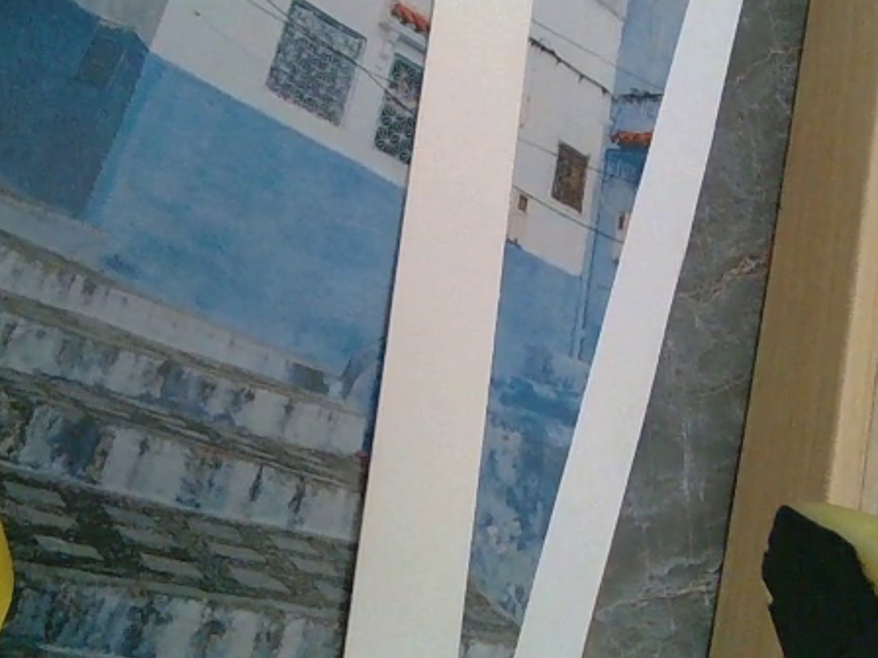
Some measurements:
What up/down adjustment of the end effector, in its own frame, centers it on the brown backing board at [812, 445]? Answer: 1.9 inches down.
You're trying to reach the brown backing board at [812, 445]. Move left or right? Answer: Right.
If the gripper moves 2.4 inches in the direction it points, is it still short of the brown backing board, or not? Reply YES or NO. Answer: YES.
